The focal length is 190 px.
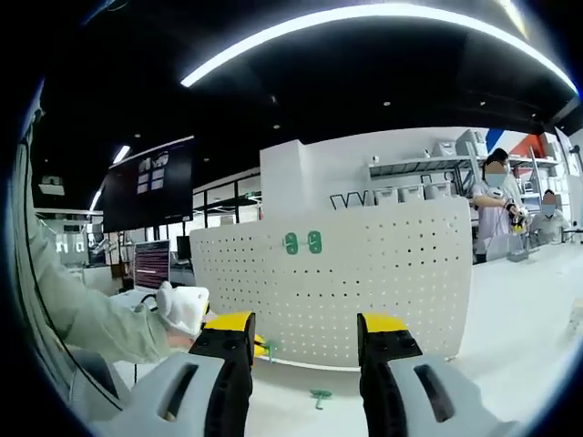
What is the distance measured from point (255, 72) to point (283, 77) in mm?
355

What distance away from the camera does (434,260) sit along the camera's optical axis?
0.985 feet

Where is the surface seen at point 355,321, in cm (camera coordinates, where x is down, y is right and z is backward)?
(20.0, 11.0, -34.8)

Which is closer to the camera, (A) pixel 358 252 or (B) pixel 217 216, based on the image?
(A) pixel 358 252

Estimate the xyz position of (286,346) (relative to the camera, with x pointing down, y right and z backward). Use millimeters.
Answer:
(299, -37, -403)

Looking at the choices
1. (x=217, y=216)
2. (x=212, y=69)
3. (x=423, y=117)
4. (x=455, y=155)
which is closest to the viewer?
(x=212, y=69)

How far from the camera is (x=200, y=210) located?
14.900 feet

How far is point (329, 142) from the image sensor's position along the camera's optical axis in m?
2.930

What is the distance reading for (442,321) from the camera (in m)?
0.282

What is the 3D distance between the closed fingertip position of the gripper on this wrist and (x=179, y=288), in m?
0.212

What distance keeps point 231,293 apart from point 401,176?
2.811 meters

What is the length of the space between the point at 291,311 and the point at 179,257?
284.2 centimetres

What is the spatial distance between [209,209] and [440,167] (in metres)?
4.914

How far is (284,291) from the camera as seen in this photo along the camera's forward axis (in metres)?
0.403

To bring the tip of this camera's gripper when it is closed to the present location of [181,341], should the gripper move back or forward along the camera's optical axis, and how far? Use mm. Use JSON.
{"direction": "forward", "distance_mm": 81}

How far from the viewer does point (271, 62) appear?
157.2 cm

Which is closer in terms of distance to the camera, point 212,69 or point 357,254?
point 357,254

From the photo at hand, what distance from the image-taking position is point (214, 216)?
172.58 inches

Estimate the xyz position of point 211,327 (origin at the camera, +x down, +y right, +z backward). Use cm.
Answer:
(5.0, -4.3, -7.6)

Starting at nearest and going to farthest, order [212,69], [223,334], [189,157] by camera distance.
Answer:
[223,334] → [189,157] → [212,69]

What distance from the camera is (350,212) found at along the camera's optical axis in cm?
35.4

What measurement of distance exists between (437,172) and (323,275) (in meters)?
2.952

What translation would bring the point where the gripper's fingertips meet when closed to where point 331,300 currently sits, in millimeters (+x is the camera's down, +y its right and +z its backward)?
(100, 48, -239)

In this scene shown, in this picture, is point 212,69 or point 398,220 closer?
point 398,220

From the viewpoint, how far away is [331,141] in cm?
291.5

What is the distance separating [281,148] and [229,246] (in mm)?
2812

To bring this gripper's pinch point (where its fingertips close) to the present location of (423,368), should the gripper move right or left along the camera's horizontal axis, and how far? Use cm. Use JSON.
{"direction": "right", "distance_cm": 3.2}
